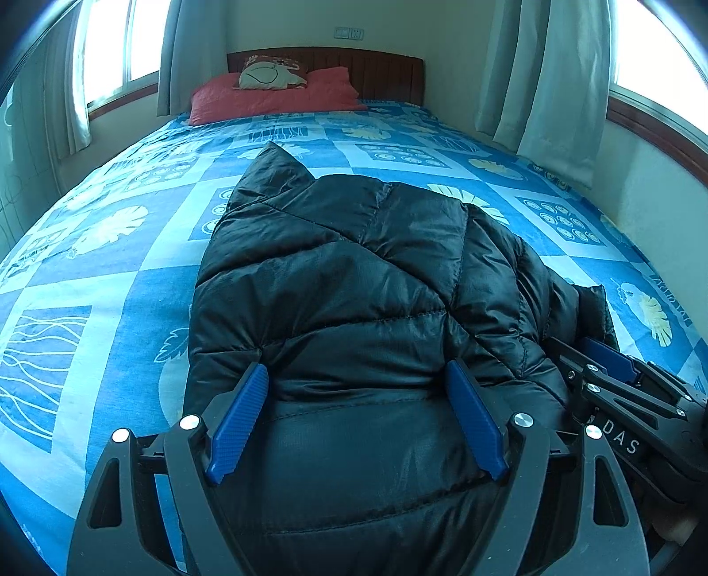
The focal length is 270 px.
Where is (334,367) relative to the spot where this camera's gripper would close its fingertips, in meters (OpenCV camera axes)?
(-0.009, -0.006, -0.023)

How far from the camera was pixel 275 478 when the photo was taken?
80 mm

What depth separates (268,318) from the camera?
0.381 feet

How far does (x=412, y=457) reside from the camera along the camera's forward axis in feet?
0.28

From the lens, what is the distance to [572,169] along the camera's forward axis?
1.404 feet

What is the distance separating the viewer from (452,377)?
0.10 metres

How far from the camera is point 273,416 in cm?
10.1

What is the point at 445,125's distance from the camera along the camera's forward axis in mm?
1046

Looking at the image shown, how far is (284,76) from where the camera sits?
3.007 feet

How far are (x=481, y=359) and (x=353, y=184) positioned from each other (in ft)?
0.38

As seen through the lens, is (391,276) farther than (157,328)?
No

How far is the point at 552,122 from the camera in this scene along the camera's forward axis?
0.40m

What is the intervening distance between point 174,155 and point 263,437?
0.71 metres

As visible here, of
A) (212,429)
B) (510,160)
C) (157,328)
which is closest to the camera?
(212,429)

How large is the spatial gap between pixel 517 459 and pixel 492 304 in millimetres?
81

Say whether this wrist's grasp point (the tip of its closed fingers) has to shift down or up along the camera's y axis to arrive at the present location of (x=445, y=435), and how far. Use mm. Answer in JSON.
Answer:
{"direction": "down", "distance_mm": 20}

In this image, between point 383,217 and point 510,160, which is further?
point 510,160

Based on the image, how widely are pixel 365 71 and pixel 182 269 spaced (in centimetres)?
159.8

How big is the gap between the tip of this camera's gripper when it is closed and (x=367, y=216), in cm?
7.6

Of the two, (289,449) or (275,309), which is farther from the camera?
(275,309)

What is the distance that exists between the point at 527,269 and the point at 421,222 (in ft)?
0.24

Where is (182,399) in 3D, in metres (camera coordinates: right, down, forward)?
(-0.104, 0.062, 0.129)

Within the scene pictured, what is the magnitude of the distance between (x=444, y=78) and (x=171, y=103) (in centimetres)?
153.4

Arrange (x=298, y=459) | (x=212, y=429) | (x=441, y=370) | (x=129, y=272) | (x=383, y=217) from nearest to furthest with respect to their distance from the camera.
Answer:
(x=212, y=429), (x=298, y=459), (x=441, y=370), (x=383, y=217), (x=129, y=272)

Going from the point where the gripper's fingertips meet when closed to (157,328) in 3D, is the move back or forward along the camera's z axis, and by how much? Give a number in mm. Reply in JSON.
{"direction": "forward", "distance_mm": 30}

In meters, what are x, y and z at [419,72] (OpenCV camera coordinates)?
(0.381, -1.349, 1.204)

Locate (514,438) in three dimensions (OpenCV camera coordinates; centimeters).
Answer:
(4.7, 4.2, 6.2)
